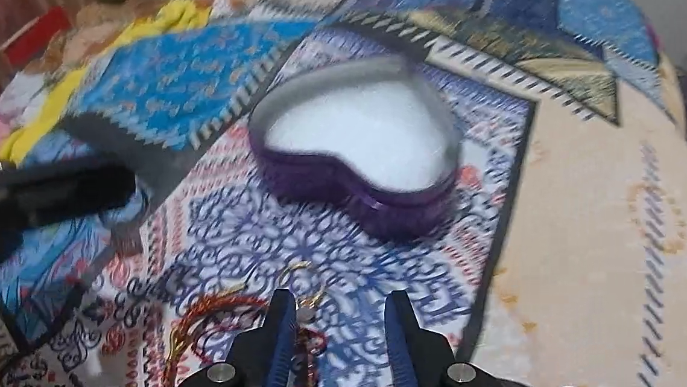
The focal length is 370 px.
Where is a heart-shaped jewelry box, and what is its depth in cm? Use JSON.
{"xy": [362, 137], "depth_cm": 17.3}
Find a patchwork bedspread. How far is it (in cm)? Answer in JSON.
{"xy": [589, 262], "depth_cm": 15.7}
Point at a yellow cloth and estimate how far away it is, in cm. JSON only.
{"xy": [181, 14], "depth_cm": 58.6}
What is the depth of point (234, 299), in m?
0.15
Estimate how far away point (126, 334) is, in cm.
14.2
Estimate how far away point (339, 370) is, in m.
0.13
